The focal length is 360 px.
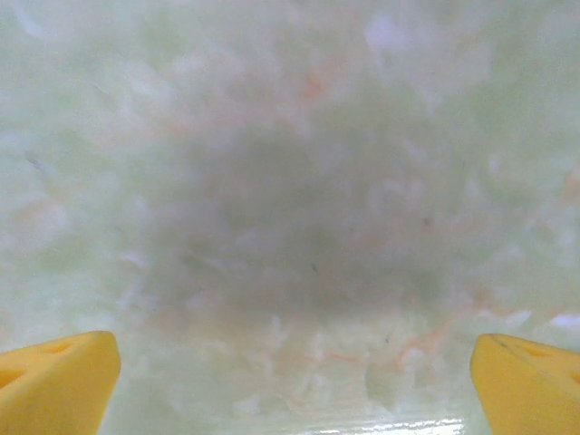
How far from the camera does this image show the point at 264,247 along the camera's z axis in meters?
0.157

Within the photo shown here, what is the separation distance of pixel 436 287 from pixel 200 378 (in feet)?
0.355

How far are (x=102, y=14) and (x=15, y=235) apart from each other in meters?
0.113

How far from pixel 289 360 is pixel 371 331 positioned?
0.037 metres

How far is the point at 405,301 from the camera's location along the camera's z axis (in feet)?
0.499

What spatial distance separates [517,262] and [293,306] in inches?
3.89

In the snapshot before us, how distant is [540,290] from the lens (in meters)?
0.150

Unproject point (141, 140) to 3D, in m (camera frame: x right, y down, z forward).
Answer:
(-0.068, -0.035, 0.164)

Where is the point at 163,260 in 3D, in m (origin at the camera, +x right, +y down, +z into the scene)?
(-0.056, 0.019, 0.158)

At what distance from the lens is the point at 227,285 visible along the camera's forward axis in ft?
0.511

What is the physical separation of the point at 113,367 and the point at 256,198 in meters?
0.088

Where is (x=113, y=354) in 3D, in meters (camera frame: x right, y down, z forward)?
(-0.045, 0.035, 0.091)

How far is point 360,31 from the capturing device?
6.50 inches

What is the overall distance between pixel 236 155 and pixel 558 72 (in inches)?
5.94

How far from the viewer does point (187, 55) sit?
0.167 metres

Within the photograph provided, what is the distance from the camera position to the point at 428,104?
0.527 ft

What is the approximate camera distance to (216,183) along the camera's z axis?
6.32 inches

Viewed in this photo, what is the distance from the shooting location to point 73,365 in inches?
2.96
